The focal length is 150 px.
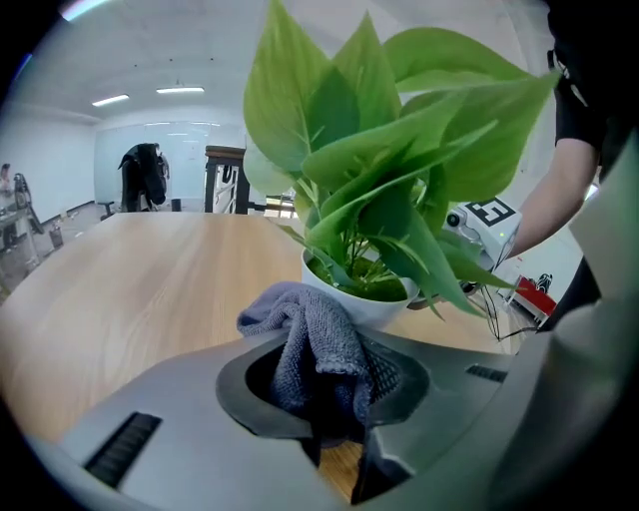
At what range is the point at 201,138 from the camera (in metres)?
2.67

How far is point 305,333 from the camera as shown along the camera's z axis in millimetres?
87

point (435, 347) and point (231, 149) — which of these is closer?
point (435, 347)

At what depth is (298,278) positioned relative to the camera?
0.26m

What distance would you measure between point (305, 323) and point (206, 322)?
0.437 ft

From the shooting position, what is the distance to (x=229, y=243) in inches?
12.74

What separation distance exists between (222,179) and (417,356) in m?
0.94

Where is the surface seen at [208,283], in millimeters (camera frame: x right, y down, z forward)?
(-165, 43, 195)

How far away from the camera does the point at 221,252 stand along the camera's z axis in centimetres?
28.2

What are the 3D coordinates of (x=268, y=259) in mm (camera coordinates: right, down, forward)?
(-103, 10, 296)

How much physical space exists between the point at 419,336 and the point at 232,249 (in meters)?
0.39

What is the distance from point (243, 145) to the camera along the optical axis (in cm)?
364.7

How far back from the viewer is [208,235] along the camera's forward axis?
33.9 cm

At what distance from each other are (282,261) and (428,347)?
0.28 meters

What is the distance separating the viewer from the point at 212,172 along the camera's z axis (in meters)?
0.52

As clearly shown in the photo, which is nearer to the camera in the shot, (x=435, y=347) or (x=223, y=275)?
(x=435, y=347)
